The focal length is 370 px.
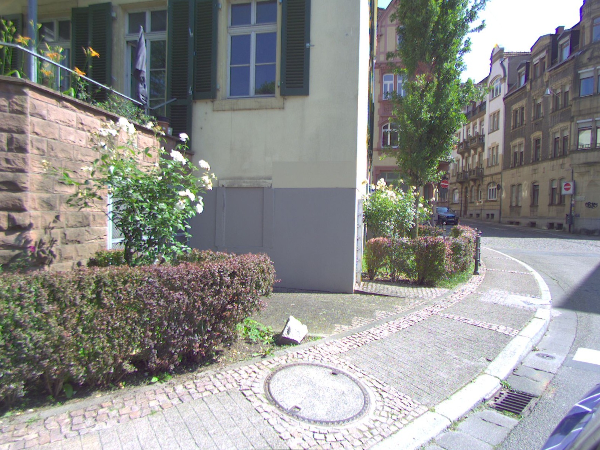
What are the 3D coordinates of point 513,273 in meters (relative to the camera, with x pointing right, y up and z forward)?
(4.88, -1.07, 8.69)

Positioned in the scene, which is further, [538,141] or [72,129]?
[538,141]

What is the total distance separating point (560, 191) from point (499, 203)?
8885mm

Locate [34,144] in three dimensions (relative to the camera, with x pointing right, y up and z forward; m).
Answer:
(-2.64, 0.77, 3.60)

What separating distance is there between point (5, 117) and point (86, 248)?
5.05 ft

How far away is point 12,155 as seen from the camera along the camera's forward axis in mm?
3500

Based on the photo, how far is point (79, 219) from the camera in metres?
4.17

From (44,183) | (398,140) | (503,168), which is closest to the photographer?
(44,183)

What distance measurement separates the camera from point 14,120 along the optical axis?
137 inches

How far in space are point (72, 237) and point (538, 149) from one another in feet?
118

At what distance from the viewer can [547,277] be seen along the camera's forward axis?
31.0ft

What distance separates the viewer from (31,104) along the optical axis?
3.58 m

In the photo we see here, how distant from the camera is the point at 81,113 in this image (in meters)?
4.21

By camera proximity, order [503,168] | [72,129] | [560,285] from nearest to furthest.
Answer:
1. [72,129]
2. [560,285]
3. [503,168]

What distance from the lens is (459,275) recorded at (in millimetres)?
7693

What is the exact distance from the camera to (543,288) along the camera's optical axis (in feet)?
23.8

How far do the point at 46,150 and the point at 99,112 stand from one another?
0.96m

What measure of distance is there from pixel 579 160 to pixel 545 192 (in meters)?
4.95

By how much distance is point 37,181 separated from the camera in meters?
3.63

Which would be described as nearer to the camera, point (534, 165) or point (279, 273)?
point (279, 273)

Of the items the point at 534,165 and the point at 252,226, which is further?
the point at 534,165

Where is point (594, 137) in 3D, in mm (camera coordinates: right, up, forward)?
(19207, 5488, 24916)

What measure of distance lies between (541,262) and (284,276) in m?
9.73
